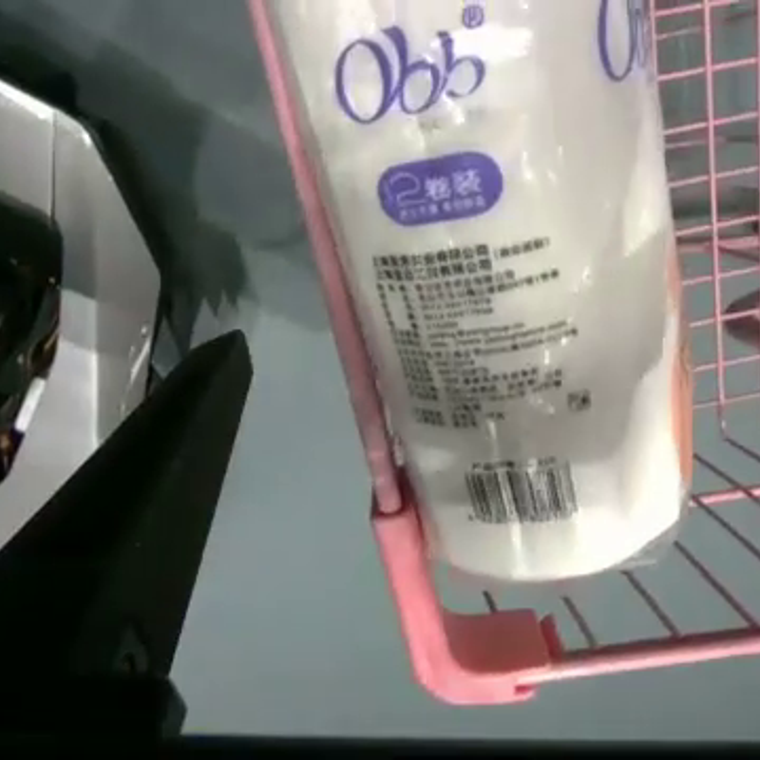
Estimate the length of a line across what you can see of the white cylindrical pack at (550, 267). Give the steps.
Actual span ≈ 7.9 cm
Opposite edges: (352, 301), (675, 247)
Apparent span = √((675 - 352)² + (301 - 247)²) = 327 px
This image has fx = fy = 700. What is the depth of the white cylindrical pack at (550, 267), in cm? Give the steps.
Distance = focal length × actual span / apparent span = 700 × 7.9 / 327 = 16.9 cm
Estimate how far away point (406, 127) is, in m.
0.140
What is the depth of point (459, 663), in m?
0.217
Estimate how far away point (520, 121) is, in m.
0.139
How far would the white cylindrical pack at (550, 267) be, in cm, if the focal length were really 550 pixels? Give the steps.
Distance = focal length × actual span / apparent span = 550 × 7.9 / 327 = 13.3 cm
